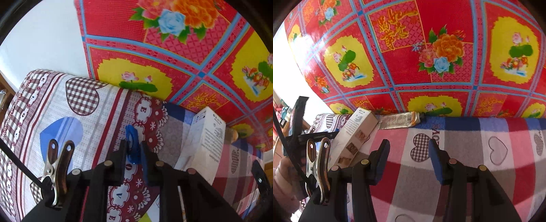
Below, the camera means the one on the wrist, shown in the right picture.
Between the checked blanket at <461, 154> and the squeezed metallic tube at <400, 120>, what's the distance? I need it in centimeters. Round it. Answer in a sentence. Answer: distance from the checked blanket at <461, 154> to the squeezed metallic tube at <400, 120> is roughly 14 cm
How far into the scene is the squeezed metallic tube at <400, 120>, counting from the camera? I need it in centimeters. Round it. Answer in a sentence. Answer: The distance from the camera to the squeezed metallic tube at <400, 120> is 22 cm.
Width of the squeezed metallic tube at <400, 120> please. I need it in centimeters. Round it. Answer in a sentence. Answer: The real width of the squeezed metallic tube at <400, 120> is roughly 3 cm.
